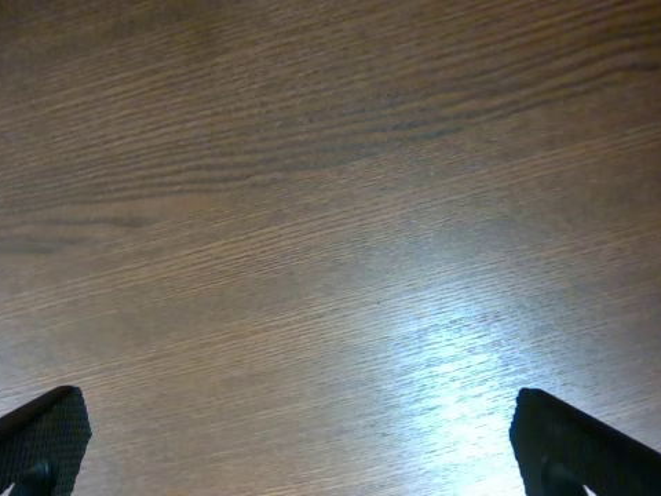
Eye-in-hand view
Of point (514, 28) and point (106, 405), the camera is closer to point (514, 28).
The z-distance from the camera to point (119, 281) is 9.2 in.
The actual distance between point (514, 28) and point (456, 36) is close to 1.1 in.
